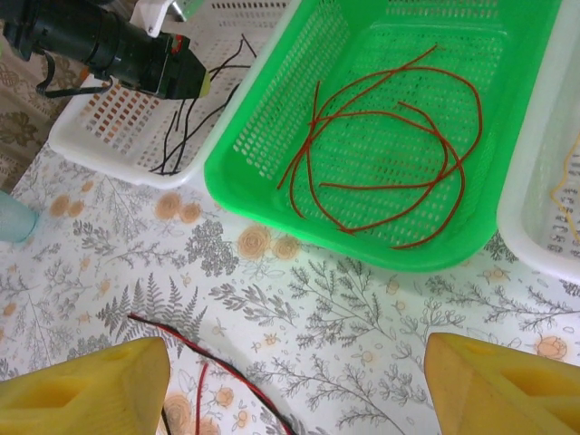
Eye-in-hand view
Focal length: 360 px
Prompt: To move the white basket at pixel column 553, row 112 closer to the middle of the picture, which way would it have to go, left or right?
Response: left

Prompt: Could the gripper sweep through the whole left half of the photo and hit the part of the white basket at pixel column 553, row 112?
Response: no

